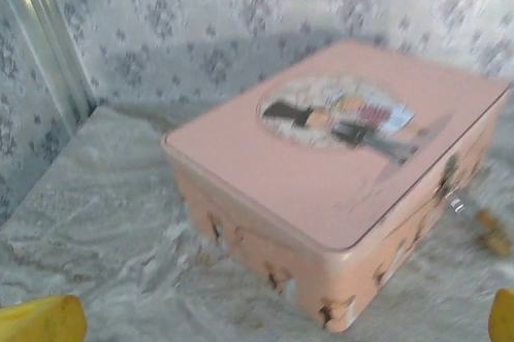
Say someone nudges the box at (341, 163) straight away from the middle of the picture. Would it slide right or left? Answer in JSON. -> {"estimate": "right"}
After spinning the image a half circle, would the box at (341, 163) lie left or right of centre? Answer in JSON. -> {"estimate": "left"}
